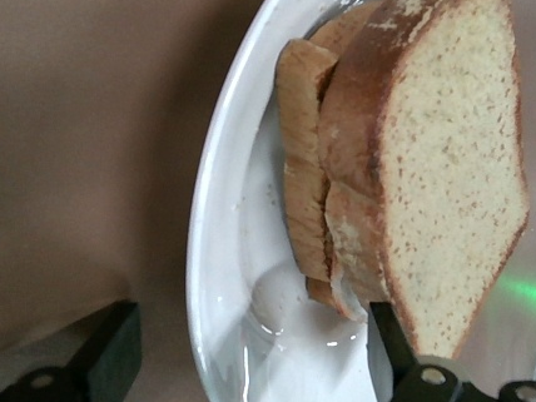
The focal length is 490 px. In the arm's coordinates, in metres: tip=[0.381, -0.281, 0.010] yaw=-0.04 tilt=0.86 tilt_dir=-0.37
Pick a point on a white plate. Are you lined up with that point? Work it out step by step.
White plate: at (282, 363)
Spot straight below the gripper: (246, 315)
Offset right in the image: about 0.020 m
Offset up in the image: about -0.037 m
Image right, in the arm's axes = (cos(yaw), sin(yaw)) = (cos(-0.04), sin(-0.04)) = (0.999, -0.040)
Image up, in the arm's axes = (-sin(yaw), cos(yaw)) = (0.040, 0.999)
Move = offset right * image right + offset up * image up = 0.020 * (0.999, -0.040) + (-0.037) * (0.040, 0.999) = (0.019, -0.038) m
Goal = tip + move = (0.381, -0.281) + (0.019, -0.038) = (0.400, -0.319) m
Length of the move = sqrt(0.019^2 + (-0.038)^2) = 0.042 m
Lined up (within 0.02 m)? 0.042 >= 0.02, so no
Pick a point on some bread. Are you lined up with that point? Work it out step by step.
Bread: at (418, 125)
Spot straight below the gripper: (246, 315)
Offset right in the image: about 0.035 m
Offset up in the image: about 0.068 m
Image right, in the arm's axes = (cos(yaw), sin(yaw)) = (cos(-0.04), sin(-0.04)) = (0.999, -0.040)
Image up, in the arm's axes = (-sin(yaw), cos(yaw)) = (0.040, 0.999)
Move = offset right * image right + offset up * image up = 0.035 * (0.999, -0.040) + 0.068 * (0.040, 0.999) = (0.038, 0.067) m
Goal = tip + move = (0.381, -0.281) + (0.038, 0.067) = (0.419, -0.214) m
Length of the move = sqrt(0.038^2 + 0.067^2) = 0.077 m
Lined up (within 0.02 m)? 0.077 >= 0.02, so no
